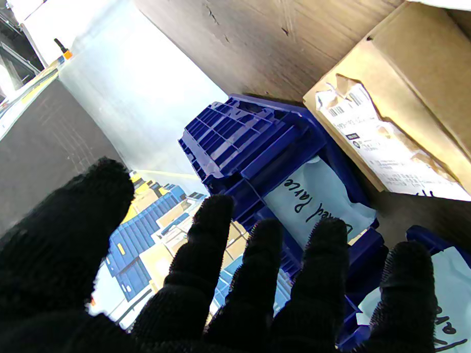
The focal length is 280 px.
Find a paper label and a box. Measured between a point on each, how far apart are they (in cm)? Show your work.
Paper label: pixel (400, 164), depth ≈ 17.7 cm
Box: pixel (416, 109), depth ≈ 13.0 cm
Difference in the image plane ≈ 3.0 cm
Depth difference = 17.7 − 13.0 = 4.7 cm
Distance = √(difference in the image plane² + depth difference²) = √(3.0² + 4.7²) = 5.6 cm
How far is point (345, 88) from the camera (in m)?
0.16
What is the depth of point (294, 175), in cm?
31.0
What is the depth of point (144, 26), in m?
0.83
